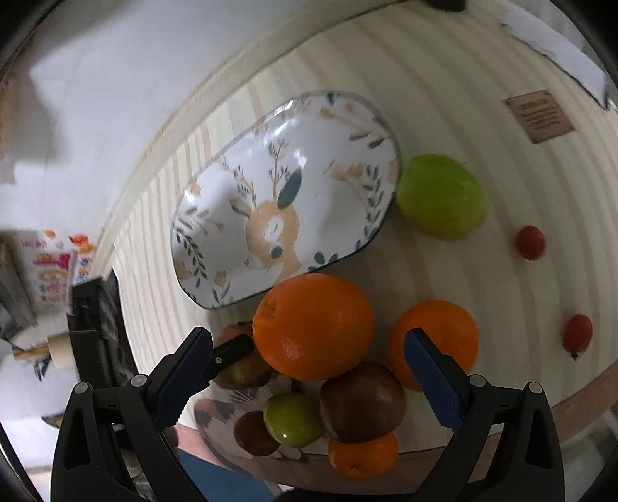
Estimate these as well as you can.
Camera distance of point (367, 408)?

The depth is 125 mm.

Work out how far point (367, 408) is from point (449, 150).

196 mm or so.

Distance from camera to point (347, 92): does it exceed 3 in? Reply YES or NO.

YES.

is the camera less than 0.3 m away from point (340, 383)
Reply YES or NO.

YES.

